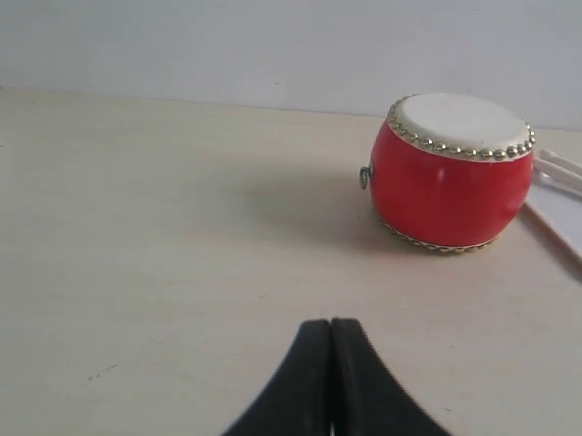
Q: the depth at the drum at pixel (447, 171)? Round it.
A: 38cm
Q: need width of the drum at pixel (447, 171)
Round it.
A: 13cm
